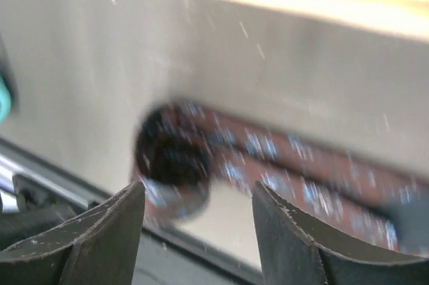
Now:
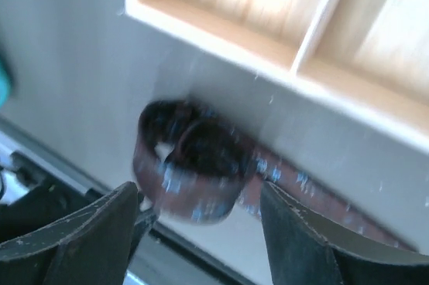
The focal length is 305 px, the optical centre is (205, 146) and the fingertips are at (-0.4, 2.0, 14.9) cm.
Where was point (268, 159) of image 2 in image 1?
[256, 133]
